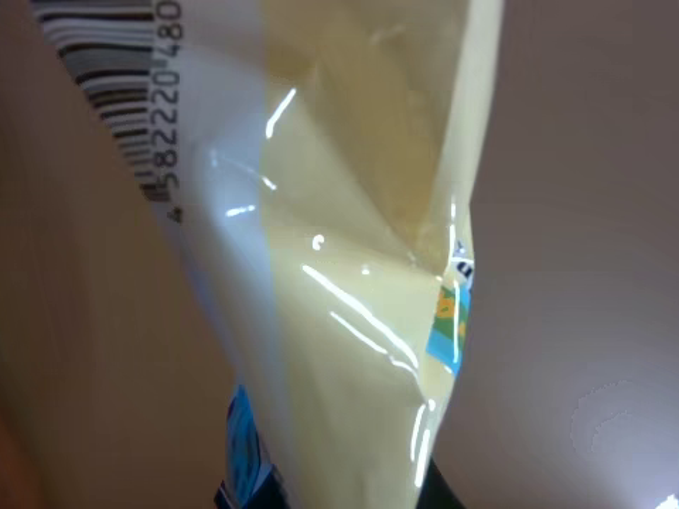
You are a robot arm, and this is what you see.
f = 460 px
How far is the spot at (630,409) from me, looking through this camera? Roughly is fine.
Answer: About 45 centimetres.
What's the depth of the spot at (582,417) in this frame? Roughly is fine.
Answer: About 45 centimetres.
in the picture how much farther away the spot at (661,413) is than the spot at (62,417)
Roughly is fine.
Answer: About 15 centimetres.
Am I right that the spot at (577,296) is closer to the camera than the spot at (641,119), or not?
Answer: Nope.
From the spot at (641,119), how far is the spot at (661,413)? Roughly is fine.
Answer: About 36 centimetres.
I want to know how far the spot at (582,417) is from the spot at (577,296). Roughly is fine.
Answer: About 17 centimetres.
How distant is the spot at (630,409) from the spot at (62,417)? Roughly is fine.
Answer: About 51 centimetres.
